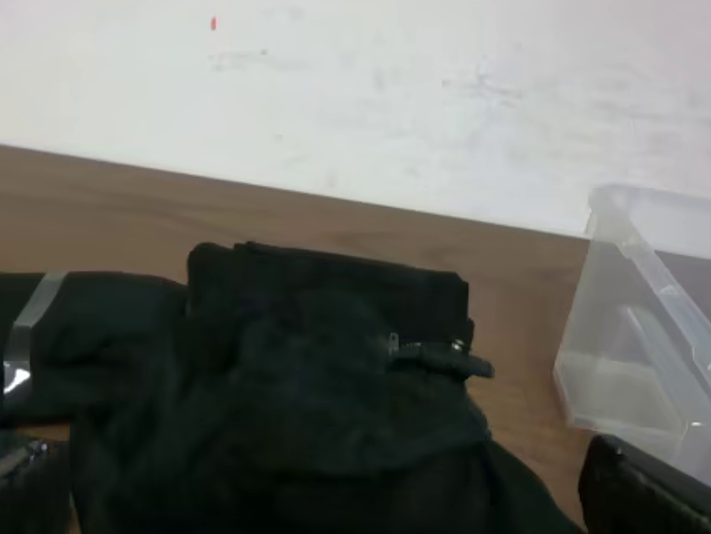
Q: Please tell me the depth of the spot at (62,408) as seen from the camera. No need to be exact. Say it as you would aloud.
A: ten inches
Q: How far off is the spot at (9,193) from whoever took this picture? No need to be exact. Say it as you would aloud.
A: twenty inches
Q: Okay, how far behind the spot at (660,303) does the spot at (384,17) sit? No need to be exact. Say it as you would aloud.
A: eleven inches
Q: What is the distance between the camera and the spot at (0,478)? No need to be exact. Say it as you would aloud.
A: three inches
